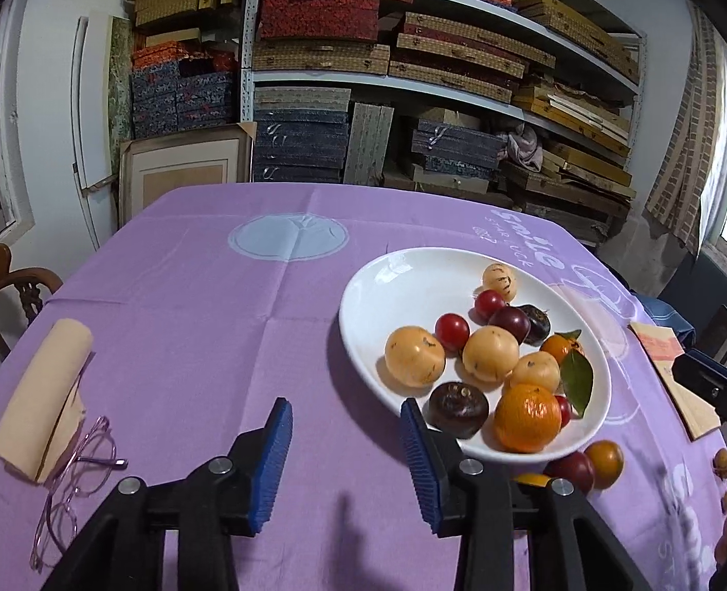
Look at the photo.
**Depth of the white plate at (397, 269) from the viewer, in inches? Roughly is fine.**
About 13 in from the camera.

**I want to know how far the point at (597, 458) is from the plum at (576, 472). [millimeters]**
Just about 35 mm.

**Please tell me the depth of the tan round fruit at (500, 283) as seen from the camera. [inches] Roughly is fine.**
Looks like 12 in.

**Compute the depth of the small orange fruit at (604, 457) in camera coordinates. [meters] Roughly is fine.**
Looks like 0.16 m.

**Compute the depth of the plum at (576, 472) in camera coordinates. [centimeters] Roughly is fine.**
About 14 cm from the camera.

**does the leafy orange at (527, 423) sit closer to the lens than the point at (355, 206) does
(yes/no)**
yes

